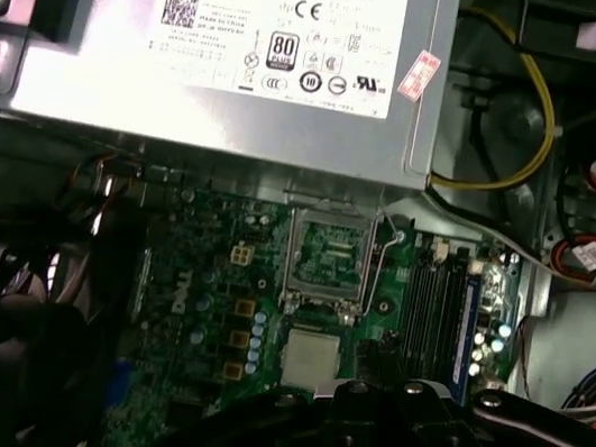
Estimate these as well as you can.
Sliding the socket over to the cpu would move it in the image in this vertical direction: down.
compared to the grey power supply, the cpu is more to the right in this shot.
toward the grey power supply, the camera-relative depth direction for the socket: closer
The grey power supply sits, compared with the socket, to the left in the photo.
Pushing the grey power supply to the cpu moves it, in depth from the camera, farther
